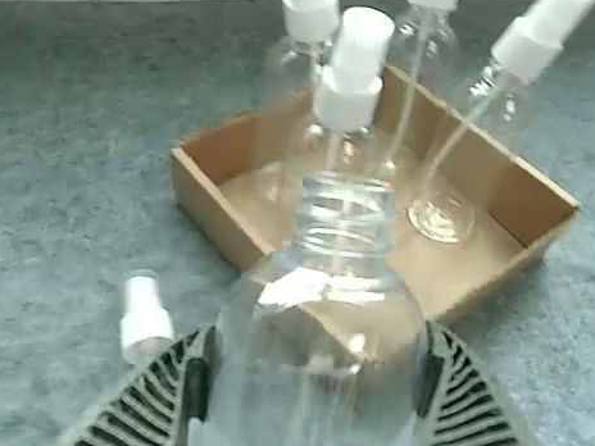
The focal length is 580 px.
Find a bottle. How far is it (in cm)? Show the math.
Location: (466, 169)
Endpoints: (464, 84), (531, 119)
Span in the image = √((531 − 464)² + (119 − 84)²) = 76 px
Actual span ≈ 3.5 cm
Depth = focal length × actual span ÷ span in the image = 580 × 3.5 ÷ 76 = 26.7 cm
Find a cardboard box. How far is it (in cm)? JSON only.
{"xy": [452, 276], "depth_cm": 30.9}
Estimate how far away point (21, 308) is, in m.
0.28
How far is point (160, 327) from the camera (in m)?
0.25
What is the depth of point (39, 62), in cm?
39.7
